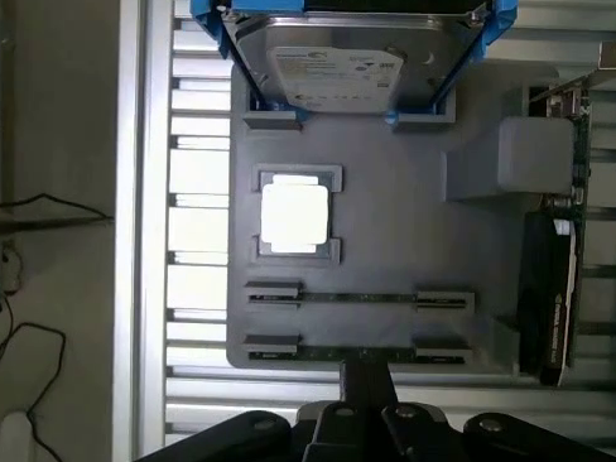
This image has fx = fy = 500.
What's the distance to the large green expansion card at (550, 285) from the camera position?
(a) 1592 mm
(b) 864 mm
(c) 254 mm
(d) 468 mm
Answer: (c) 254 mm
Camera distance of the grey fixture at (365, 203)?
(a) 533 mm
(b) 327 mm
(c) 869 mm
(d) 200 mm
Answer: (b) 327 mm
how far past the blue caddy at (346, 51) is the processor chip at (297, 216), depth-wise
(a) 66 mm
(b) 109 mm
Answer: (b) 109 mm
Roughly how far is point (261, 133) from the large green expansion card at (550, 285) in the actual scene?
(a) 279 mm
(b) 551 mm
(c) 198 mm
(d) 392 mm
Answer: (c) 198 mm
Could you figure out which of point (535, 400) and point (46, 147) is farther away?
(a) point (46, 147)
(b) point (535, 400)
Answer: (a) point (46, 147)
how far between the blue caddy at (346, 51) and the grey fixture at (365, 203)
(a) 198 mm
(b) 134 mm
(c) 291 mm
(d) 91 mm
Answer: (b) 134 mm
